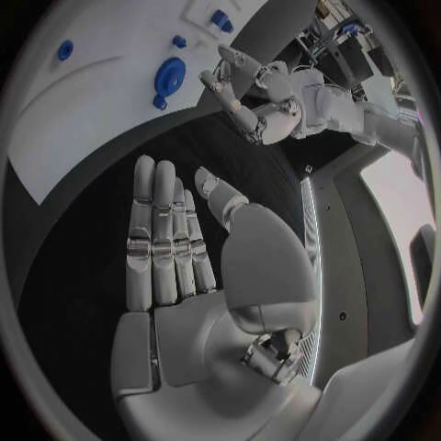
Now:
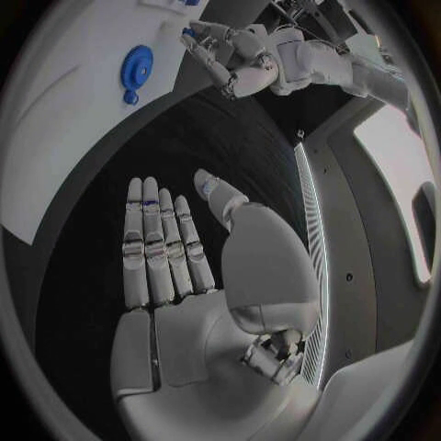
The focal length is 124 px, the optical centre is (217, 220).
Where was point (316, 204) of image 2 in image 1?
[317, 238]
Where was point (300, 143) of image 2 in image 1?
[307, 178]
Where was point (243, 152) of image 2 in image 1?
[252, 178]
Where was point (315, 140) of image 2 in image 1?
[322, 177]
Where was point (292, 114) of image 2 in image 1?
[303, 148]
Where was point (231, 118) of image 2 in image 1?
[244, 142]
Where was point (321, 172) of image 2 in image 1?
[324, 208]
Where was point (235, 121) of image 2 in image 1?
[248, 146]
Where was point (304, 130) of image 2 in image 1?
[312, 166]
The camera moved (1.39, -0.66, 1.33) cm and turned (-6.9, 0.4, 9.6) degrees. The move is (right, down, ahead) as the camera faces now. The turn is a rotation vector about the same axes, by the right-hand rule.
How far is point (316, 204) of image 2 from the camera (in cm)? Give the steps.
Same point in image 1: (317, 238)
Lens distortion: too large to triangulate
Depth by eye ≈ 147.1 cm
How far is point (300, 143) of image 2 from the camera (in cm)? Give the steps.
Same point in image 1: (307, 178)
Lens distortion: too large to triangulate
Depth by eye ≈ 221.7 cm
